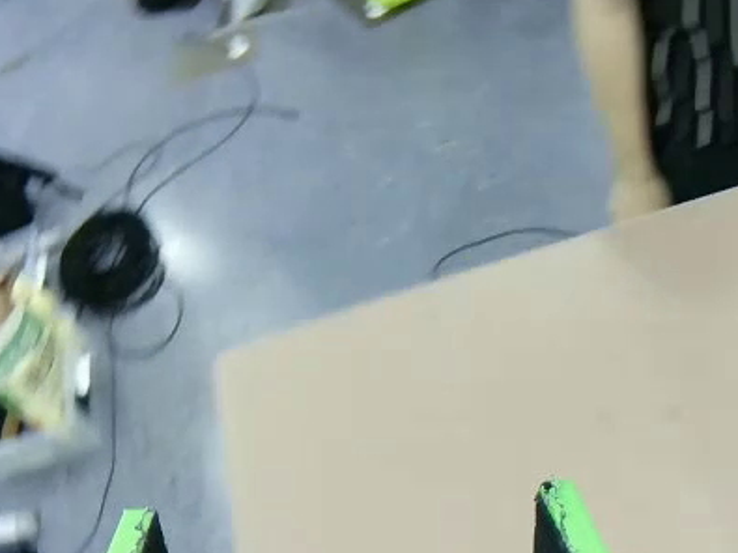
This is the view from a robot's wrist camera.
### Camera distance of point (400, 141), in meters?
1.999 m.

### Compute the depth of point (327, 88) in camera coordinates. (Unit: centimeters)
222.6 cm.

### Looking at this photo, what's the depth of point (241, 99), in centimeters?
230.5 cm.

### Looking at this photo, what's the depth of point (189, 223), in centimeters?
203.5 cm.

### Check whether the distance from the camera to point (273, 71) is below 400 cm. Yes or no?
Yes.

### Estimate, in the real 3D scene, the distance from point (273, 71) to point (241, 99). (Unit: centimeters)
16.2 cm.

